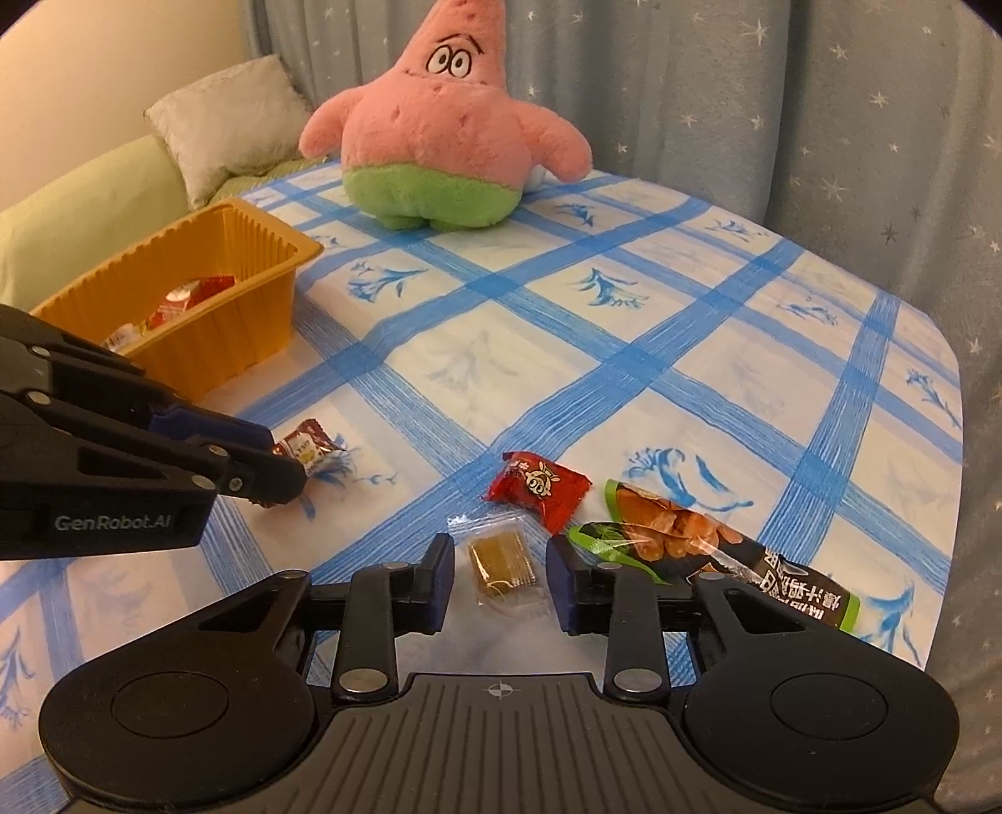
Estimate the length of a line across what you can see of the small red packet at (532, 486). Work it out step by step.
True size: about 3.2 cm
Opposite edges: (502, 470), (575, 508)
Size in pixels = sqrt((575 - 502)^2 + (508 - 470)^2) = 82 px
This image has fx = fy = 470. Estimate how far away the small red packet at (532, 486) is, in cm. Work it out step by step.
Distance from the camera = focal length * true size / size in pixels = 470 * 3.2 / 82 = 18.3 cm
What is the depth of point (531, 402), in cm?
22.7
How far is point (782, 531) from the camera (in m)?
0.17
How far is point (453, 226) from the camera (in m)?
0.37
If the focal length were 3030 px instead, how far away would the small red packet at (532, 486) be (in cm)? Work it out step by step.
Distance from the camera = focal length * true size / size in pixels = 3030 * 3.2 / 82 = 118.2 cm
